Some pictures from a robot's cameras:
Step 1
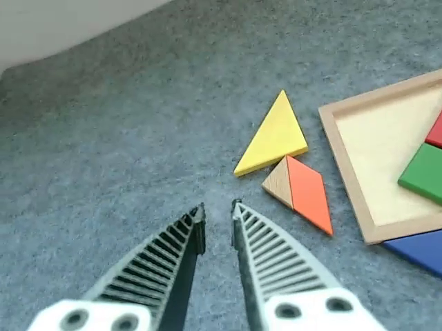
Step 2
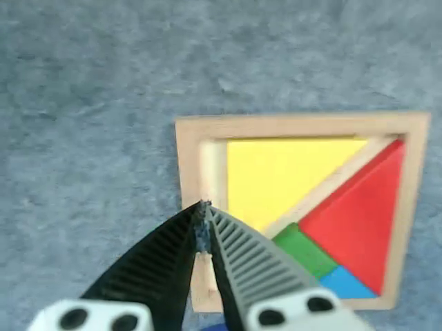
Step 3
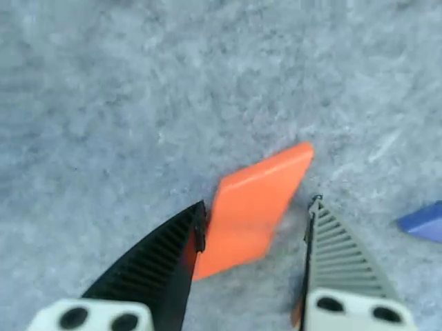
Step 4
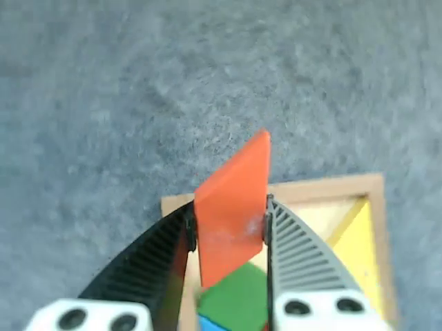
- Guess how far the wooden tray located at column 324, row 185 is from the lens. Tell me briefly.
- Somewhere near 17.1 centimeters.
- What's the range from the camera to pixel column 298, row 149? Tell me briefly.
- I'd estimate 17.5 centimeters.
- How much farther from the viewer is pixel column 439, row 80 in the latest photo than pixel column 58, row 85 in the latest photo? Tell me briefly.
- About 2.8 centimeters further away.
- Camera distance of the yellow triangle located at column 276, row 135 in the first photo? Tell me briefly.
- Its depth is about 27.7 centimeters.
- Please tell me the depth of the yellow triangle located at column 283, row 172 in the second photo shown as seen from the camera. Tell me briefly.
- 16.3 centimeters, roughly.
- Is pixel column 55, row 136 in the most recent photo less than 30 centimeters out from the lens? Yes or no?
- Yes.
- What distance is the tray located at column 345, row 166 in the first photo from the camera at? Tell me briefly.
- Depth: 24.3 centimeters.
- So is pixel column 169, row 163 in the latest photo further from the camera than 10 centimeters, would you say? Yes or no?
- Yes.
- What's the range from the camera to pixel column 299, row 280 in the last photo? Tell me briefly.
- 8.3 centimeters.
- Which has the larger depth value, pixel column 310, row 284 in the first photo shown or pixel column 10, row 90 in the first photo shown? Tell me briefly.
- Pixel column 10, row 90 in the first photo shown is more distant.
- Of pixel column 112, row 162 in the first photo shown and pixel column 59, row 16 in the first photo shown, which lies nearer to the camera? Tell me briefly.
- Pixel column 112, row 162 in the first photo shown is the nearer one.
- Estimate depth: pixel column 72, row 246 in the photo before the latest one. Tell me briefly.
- Around 13.0 centimeters.
